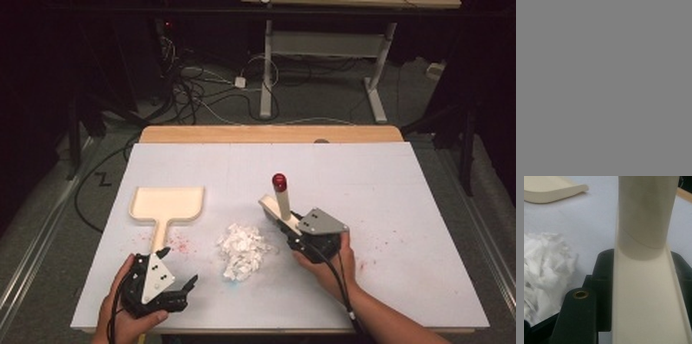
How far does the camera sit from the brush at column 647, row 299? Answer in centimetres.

Roughly 7.5 cm

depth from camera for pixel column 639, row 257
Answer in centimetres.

Roughly 9.2 cm

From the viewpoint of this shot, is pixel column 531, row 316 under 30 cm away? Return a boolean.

True

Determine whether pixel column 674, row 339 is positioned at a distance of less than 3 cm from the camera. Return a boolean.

False

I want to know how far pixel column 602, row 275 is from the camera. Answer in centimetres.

Roughly 8.6 cm

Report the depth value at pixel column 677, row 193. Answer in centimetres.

Roughly 42.2 cm

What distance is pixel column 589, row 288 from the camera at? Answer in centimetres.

Roughly 7.6 cm

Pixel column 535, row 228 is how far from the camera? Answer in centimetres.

Roughly 23.3 cm

